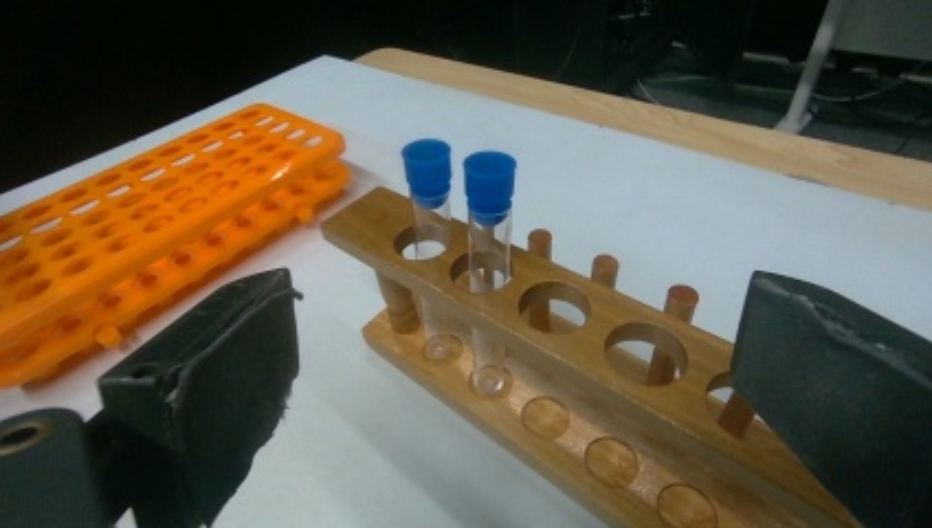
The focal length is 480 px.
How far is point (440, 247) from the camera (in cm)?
18.2
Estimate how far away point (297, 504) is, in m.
0.201
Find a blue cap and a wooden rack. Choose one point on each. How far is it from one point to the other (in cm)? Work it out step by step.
Blue cap: at (491, 166), depth: about 14.5 cm
Wooden rack: at (607, 390), depth: about 13.2 cm
Gap across the image: about 7.2 cm
Depth gap = 14.5 - 13.2 = 1.3 cm
Total distance = sqrt(gap across the image^2 + depth gap^2) = sqrt(7.2^2 + 1.3^2) = 7.3 cm
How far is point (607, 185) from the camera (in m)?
0.341
